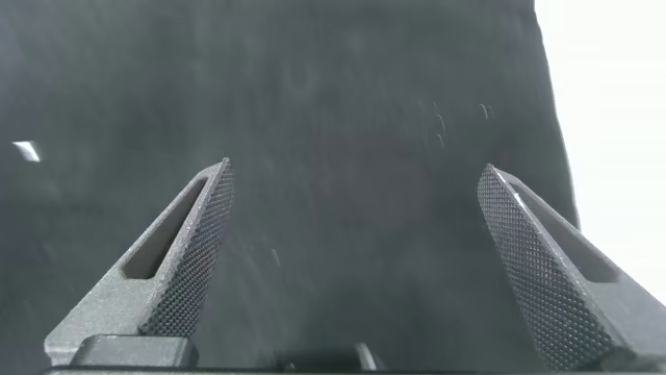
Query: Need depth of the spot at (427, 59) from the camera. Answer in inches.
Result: 13.6 in
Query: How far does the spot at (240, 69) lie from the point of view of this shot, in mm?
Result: 334 mm
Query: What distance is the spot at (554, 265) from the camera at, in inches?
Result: 3.4 in
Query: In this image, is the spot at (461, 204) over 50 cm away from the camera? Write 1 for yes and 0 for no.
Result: 0
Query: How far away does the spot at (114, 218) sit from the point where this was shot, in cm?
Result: 29.3 cm
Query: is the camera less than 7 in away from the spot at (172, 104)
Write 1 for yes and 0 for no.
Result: 0
